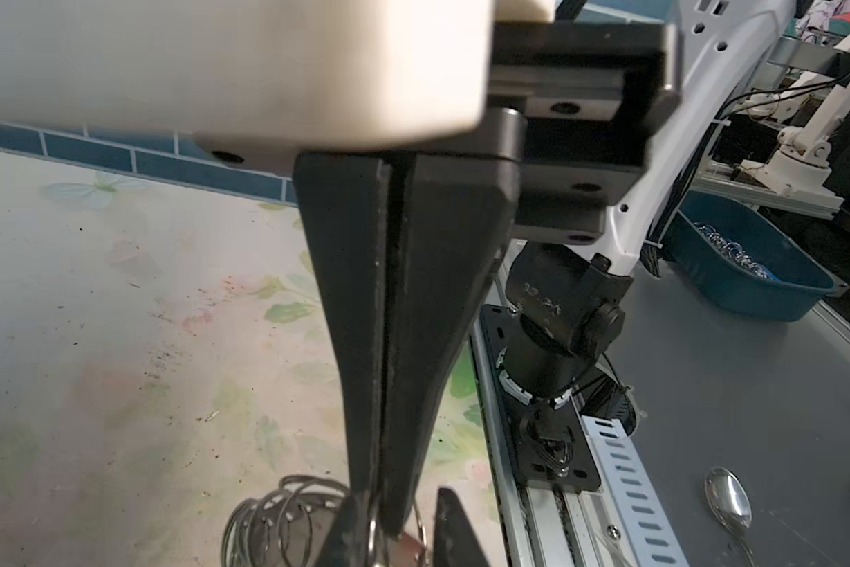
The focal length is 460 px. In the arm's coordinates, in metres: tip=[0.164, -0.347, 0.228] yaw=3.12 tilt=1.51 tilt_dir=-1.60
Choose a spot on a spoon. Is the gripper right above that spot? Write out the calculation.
Spoon: at (729, 503)
Going straight down, the gripper lands: below the image
Gap right in the image ≈ 0.309 m
Gap up in the image ≈ 0.162 m
Image right, in the arm's axes = (cos(yaw), sin(yaw)) = (cos(3.12), sin(3.12)) = (-1.000, 0.022)
Image up, in the arm's axes = (-sin(yaw), cos(yaw)) = (-0.022, -1.000)
Move = gap right · image right + gap up · image up = 0.309 · (-1.000, 0.022) + 0.162 · (-0.022, -1.000) = (-0.313, -0.155) m
Goal = tip + move = (0.164, -0.347) + (-0.313, -0.155) = (-0.149, -0.502) m
Length of the move = √((-0.313)² + (-0.155)²) = 0.349 m
Lined up (within 0.02 m)? 0.349 ≥ 0.02, so no
